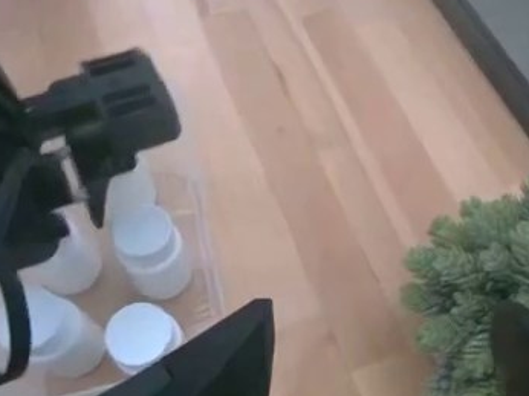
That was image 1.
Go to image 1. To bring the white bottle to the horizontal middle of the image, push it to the right.
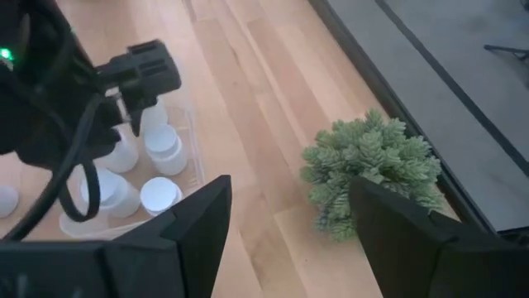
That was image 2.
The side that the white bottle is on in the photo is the left.
